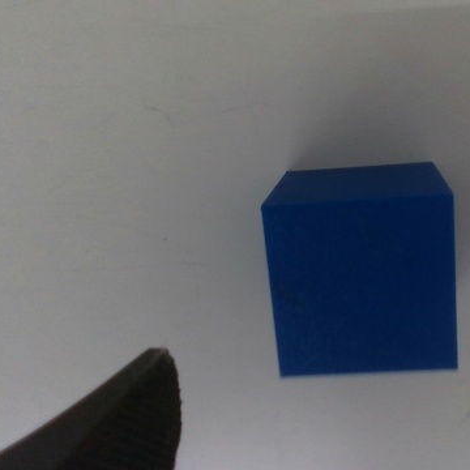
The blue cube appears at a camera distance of 15 cm.
